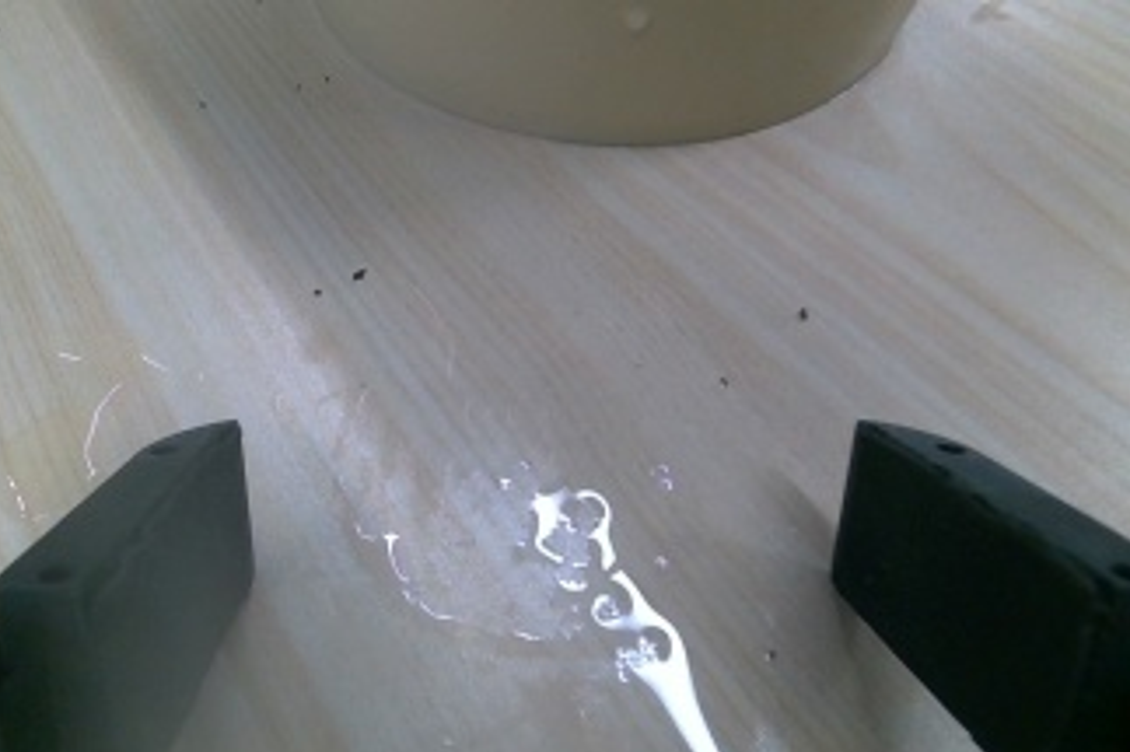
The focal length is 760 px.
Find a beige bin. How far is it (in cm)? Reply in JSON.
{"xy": [592, 71], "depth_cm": 12.9}
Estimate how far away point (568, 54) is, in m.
0.13
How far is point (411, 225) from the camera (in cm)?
13.3
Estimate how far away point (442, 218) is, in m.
0.13
